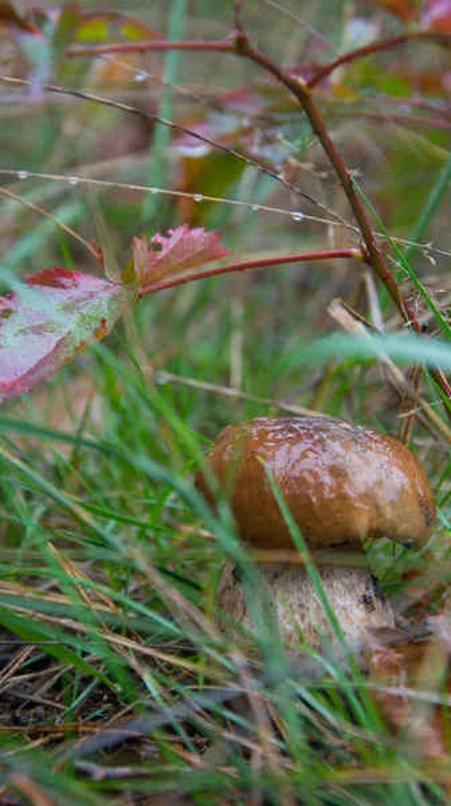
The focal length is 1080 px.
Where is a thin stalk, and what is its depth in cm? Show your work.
Location: (255, 265)
Edges: (140, 292), (357, 249)
Apparent size = √((357 − 140)² + (292 − 249)²) = 221 px
Actual size ≈ 6.6 cm
Depth = focal length × actual size / apparent size = 1080 × 6.6 / 221 = 32.3 cm
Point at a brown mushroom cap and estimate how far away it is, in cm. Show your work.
Location: (320, 481)
Edges: (210, 462), (432, 503)
Apparent size = √((432 − 210)² + (503 − 462)²) = 226 px
Actual size ≈ 6.5 cm
Depth = focal length × actual size / apparent size = 1080 × 6.5 / 226 = 31.1 cm
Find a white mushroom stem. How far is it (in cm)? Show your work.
Location: (306, 603)
Edges: (218, 598), (389, 609)
Apparent size = √((389 − 218)² + (609 − 598)²) = 171 px
Actual size ≈ 5.2 cm
Depth = focal length × actual size / apparent size = 1080 × 5.2 / 171 = 32.8 cm
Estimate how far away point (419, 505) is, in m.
0.317
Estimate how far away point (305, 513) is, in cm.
30.5
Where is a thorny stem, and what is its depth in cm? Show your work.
Location: (336, 164)
Edges: (242, 30), (419, 331)
Apparent size = √((419 − 242)² + (331 − 30)²) = 349 px
Actual size ≈ 11.1 cm
Depth = focal length × actual size / apparent size = 1080 × 11.1 / 349 = 34.3 cm
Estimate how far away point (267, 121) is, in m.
0.446
